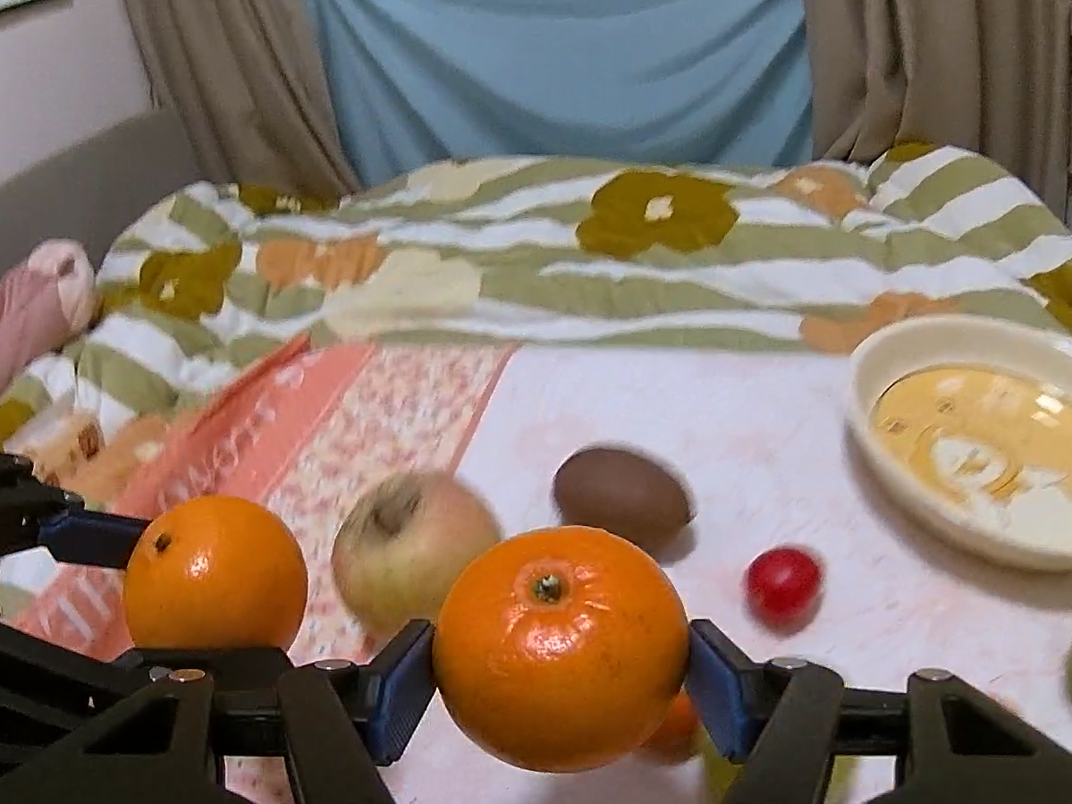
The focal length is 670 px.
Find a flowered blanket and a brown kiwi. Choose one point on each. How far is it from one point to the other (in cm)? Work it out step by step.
Flowered blanket: pixel (545, 265), depth ~ 93.9 cm
Brown kiwi: pixel (620, 491), depth ~ 28.7 cm
Gap across the image ~ 31.9 cm
Depth gap = 93.9 - 28.7 = 65.2 cm
Total distance = sqrt(gap across the image**2 + depth gap**2) = sqrt(31.9**2 + 65.2**2) = 72.6 cm
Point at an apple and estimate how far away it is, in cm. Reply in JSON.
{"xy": [411, 560], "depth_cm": 23.9}
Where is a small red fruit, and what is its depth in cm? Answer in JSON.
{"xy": [781, 584], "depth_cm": 24.9}
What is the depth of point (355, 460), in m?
0.380
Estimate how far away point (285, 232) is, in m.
1.171
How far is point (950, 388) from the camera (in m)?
0.345
